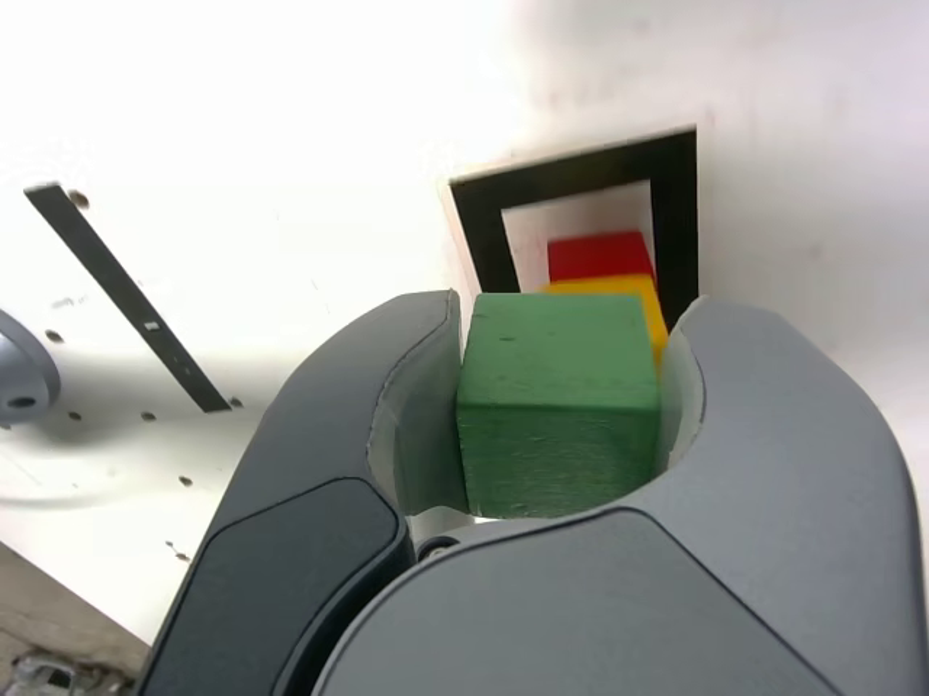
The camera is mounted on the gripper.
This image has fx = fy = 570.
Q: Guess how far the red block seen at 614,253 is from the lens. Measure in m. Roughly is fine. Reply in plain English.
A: Looks like 0.23 meters.
